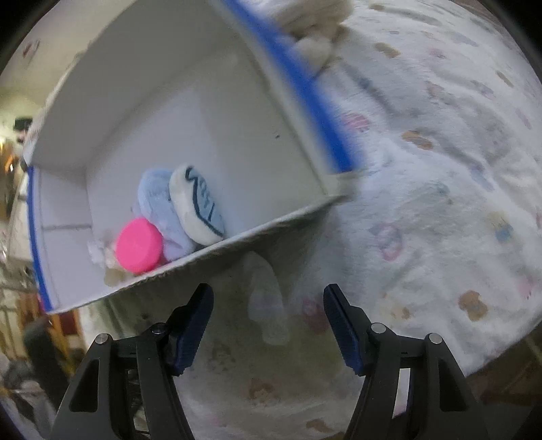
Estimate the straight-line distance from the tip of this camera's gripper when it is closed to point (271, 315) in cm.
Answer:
2.8

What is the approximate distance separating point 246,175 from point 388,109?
0.448 ft

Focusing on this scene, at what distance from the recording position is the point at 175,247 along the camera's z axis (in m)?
0.141

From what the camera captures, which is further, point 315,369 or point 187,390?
point 187,390

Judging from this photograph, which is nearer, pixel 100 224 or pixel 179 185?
pixel 179 185

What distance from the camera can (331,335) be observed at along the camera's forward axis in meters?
0.127

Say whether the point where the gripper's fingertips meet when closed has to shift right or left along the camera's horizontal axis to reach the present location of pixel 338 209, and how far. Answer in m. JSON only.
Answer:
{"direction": "right", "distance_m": 0.046}

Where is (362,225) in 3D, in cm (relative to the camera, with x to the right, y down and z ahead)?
(6.2, -0.6, 13.0)

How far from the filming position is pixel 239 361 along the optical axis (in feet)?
0.487

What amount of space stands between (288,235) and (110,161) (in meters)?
0.273

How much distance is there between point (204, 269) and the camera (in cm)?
17.3

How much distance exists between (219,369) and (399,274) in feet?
0.538

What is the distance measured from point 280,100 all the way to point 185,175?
0.098m

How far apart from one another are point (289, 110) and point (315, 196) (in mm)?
73

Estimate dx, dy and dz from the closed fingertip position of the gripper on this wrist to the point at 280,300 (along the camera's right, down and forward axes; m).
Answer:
(0.007, 0.010, 0.015)

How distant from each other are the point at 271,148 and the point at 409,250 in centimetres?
12.5

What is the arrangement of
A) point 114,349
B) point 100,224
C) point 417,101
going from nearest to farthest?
point 114,349 < point 417,101 < point 100,224

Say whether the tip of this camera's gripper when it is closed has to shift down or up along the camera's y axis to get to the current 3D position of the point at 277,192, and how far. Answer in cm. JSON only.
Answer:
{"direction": "up", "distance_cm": 6.8}

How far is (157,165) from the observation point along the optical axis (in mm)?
190

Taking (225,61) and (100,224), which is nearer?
(225,61)

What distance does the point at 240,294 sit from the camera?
157mm

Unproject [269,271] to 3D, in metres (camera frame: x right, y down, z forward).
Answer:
(0.000, 0.027, 0.149)

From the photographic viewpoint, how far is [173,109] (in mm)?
180

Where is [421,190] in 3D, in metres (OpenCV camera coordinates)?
(0.105, -0.031, 0.115)

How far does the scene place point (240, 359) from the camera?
149 mm

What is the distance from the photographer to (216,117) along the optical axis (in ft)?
0.545

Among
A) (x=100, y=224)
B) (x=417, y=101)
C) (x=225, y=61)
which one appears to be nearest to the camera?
(x=417, y=101)
